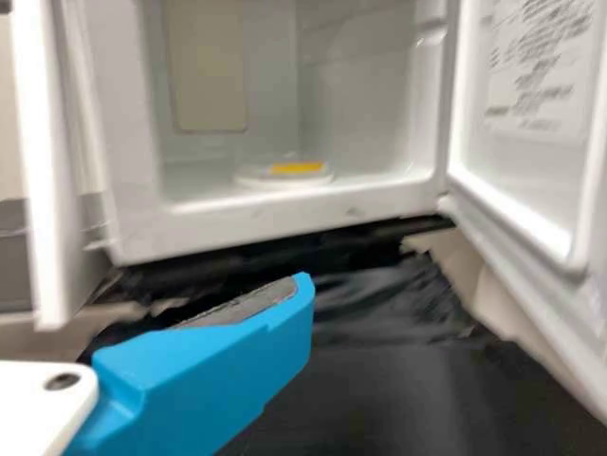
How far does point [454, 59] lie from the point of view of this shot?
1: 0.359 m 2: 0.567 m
1: 0.359 m
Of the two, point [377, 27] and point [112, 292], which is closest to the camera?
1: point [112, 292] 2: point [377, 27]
1: point [112, 292]
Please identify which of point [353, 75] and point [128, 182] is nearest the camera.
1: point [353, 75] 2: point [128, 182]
2: point [128, 182]
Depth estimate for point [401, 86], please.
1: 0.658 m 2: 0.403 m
2: 0.403 m
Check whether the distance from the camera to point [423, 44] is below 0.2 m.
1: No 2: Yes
1: No
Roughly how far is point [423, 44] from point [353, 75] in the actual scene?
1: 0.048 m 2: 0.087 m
2: 0.087 m
